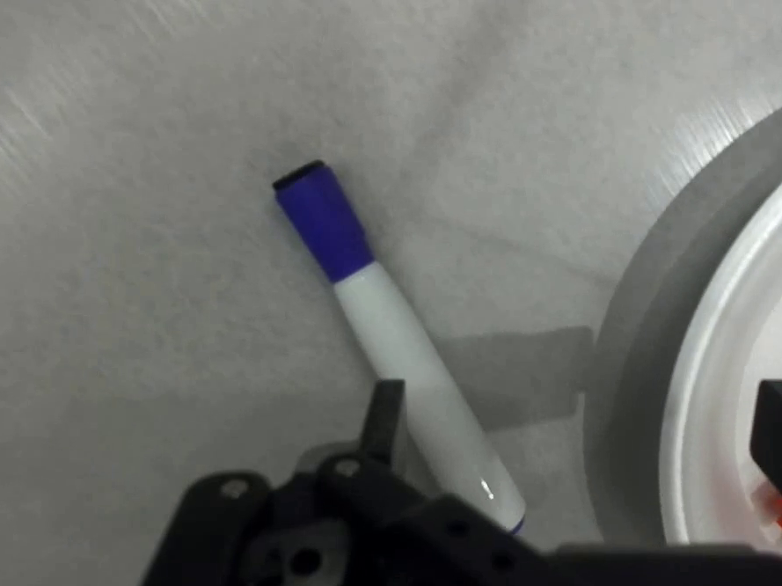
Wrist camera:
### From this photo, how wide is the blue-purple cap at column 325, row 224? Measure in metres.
0.016 m

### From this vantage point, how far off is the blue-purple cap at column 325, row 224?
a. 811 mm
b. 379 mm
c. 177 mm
c

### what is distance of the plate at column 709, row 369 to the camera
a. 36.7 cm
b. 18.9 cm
b

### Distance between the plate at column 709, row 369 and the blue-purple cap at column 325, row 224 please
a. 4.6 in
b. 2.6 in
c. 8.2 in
a

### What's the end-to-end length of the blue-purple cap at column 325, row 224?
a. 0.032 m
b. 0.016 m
a

